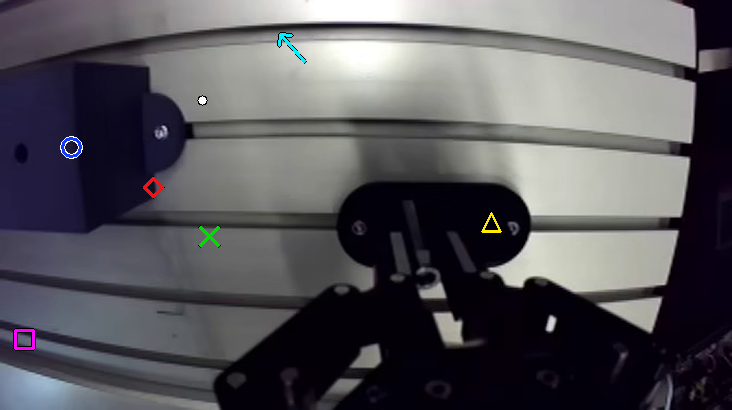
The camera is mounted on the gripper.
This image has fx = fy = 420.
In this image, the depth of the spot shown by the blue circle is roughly 0.146 m.
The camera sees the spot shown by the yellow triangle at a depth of 0.206 m.
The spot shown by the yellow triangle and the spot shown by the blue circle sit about 0.202 m from each other.
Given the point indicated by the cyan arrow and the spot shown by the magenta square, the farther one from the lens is the spot shown by the magenta square.
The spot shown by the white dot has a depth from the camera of 0.208 m.
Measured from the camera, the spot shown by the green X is 0.228 m away.
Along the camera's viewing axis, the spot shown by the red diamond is 0.216 m out.
